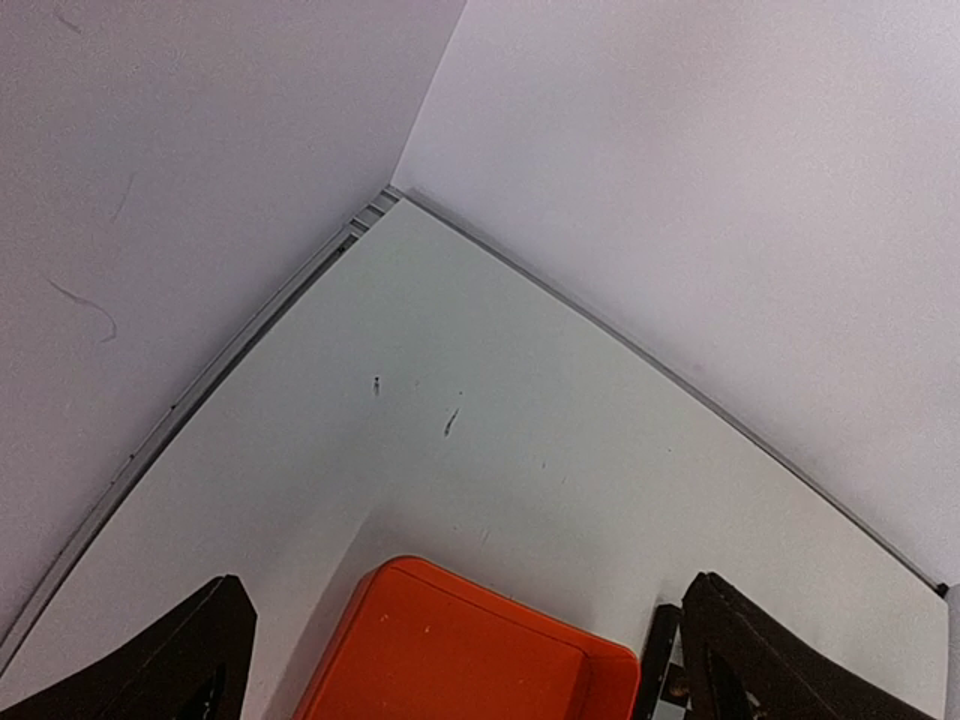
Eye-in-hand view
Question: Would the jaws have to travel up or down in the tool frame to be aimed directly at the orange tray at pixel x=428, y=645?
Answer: Go down.

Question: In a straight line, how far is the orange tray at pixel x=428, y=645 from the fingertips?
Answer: I'd put it at 240 mm.

